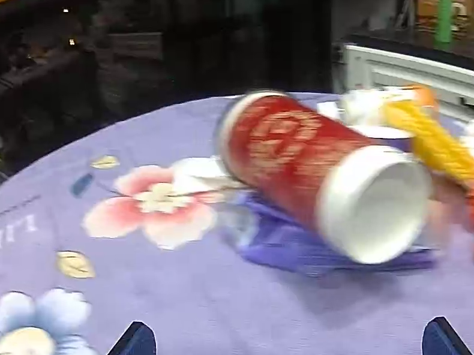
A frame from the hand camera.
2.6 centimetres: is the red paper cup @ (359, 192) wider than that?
Yes
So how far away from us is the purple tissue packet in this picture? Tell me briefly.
26.9 centimetres or so.
